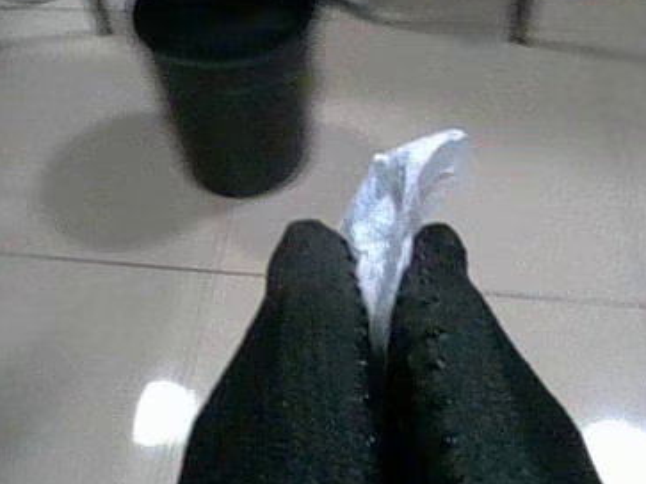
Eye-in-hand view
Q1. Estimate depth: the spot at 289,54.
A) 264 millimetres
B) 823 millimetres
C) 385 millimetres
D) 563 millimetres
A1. B

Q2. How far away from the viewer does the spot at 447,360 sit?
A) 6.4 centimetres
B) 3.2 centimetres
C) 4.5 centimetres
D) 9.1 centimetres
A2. A

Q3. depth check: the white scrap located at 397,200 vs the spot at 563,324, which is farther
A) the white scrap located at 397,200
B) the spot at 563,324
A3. B

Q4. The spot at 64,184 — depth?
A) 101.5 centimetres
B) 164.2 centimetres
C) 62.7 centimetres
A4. A

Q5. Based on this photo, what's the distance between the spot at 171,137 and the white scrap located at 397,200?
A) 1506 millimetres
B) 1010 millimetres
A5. B

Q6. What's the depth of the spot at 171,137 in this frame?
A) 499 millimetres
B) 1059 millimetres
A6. B

